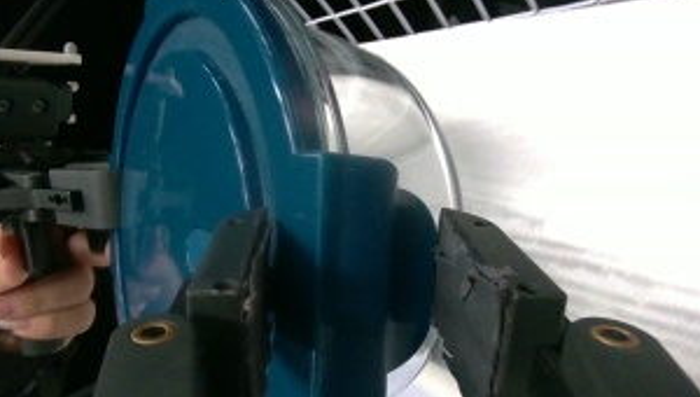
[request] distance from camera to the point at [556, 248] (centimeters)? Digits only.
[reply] 36.8
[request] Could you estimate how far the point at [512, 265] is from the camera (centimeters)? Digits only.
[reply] 7.9
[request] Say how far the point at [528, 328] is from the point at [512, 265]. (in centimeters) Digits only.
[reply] 1.1
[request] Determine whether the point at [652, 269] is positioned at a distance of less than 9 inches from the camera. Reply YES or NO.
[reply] NO
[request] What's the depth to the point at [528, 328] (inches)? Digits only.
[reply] 2.8
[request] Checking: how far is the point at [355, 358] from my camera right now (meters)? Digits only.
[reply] 0.090
